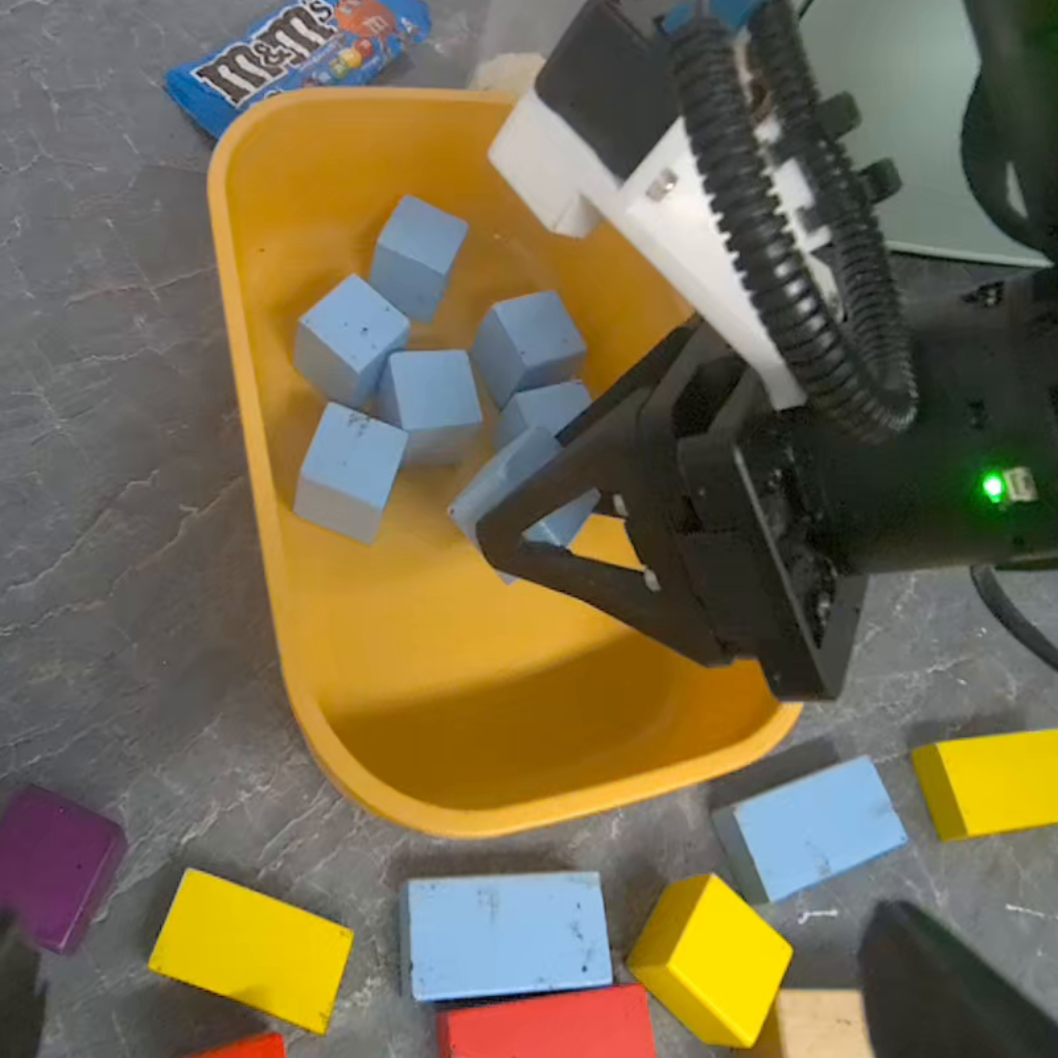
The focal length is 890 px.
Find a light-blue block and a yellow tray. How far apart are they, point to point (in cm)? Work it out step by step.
Light-blue block: pixel (502, 935), depth: about 25.6 cm
Yellow tray: pixel (485, 709), depth: about 29.7 cm
Difference in the image plane: about 4.8 cm
Depth difference = 29.7 - 25.6 = 4.1 cm
Total distance = sqrt(difference in the image plane^2 + depth difference^2) = sqrt(4.8^2 + 4.1^2) = 6.3 cm
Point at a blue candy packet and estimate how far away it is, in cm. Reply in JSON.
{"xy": [353, 23], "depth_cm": 42.8}
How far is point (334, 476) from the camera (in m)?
0.291
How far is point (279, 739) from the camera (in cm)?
27.9
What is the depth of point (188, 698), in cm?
27.8
